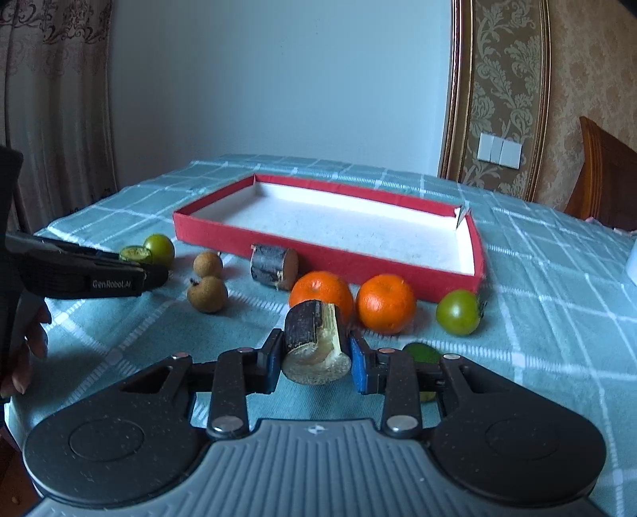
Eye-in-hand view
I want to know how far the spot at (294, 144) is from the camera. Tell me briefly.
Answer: That's 933 mm.
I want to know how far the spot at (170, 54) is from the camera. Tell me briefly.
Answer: That's 779 mm.
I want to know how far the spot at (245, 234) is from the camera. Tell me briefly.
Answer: That's 269 mm.
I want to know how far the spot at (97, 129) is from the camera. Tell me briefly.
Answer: That's 831 mm.
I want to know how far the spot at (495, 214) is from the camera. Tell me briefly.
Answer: That's 473 mm.
